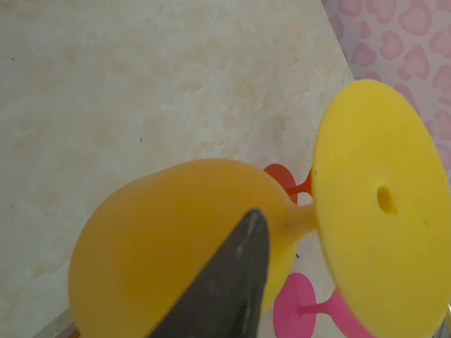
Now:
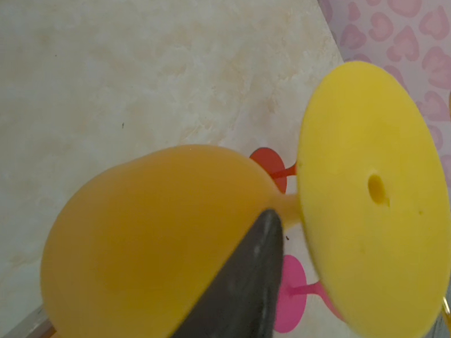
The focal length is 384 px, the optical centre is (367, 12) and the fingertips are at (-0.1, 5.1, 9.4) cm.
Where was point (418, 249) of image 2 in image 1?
[424, 258]
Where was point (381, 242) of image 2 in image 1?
[391, 248]
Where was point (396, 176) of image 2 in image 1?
[404, 188]
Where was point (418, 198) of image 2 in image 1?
[424, 210]
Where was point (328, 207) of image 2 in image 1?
[338, 215]
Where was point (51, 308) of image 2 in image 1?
[76, 313]
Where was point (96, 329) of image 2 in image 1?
[123, 330]
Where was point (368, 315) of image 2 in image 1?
[376, 316]
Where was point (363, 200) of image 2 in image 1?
[372, 209]
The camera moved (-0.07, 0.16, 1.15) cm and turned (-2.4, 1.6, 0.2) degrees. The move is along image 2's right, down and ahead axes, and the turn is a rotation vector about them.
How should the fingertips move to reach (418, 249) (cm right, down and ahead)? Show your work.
Same point in image 1: (424, 258)
Lens distortion: small, but non-square pixels can throw off triangulation
Depth ≈ 12.3 cm
Right of the camera ≈ 1.6 cm
Down from the camera ≈ 7.1 cm
Offset = (right, down, depth) − fingertips = (1.6, 7.1, 12.3) − (-0.1, 5.1, 9.4) = (1.7, 2.0, 2.9) cm
Between the fingers? no
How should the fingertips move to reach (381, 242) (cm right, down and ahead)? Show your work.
Same point in image 1: (391, 248)
Lens distortion: small, but non-square pixels can throw off triangulation
Depth ≈ 11.1 cm
Right of the camera ≈ 0.4 cm
Down from the camera ≈ 6.2 cm
Offset = (right, down, depth) − fingertips = (0.4, 6.2, 11.1) − (-0.1, 5.1, 9.4) = (0.5, 1.1, 1.7) cm
Between the fingers? maybe
